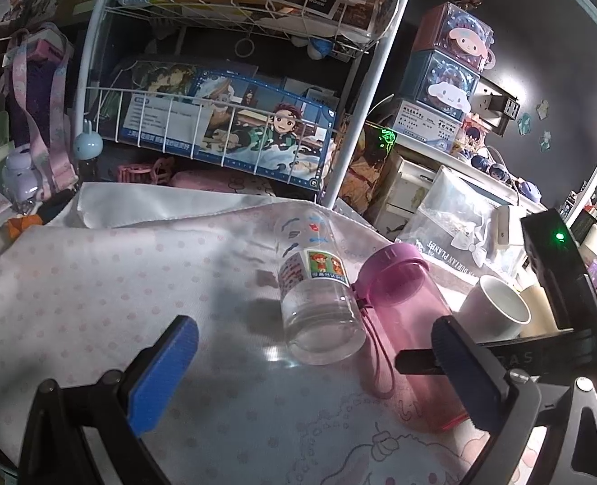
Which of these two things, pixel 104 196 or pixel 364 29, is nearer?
pixel 364 29

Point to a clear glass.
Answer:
(318, 299)

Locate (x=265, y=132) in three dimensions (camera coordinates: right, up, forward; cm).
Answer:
(-3.8, 12.3, 29.1)

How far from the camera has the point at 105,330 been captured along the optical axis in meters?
0.17

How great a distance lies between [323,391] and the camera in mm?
183

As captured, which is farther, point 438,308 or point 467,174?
point 467,174

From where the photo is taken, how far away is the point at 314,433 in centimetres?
15.2

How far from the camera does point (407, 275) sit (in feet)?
0.78

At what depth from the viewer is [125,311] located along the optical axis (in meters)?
0.19

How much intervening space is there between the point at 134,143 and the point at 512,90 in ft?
2.25

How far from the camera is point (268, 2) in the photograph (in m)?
0.19

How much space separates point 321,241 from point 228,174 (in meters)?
0.17

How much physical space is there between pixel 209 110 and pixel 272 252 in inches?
7.00

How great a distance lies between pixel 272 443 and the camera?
0.14 meters

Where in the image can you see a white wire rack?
[228,69]

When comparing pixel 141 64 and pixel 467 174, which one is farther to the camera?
pixel 467 174

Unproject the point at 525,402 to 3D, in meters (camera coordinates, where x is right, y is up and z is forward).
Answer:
(0.064, -0.047, 0.049)

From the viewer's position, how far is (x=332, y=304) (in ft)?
0.62

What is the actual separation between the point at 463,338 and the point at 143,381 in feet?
0.37

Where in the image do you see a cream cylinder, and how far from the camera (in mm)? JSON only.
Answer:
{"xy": [539, 308], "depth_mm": 248}

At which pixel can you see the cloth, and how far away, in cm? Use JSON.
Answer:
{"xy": [93, 294], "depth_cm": 18.4}
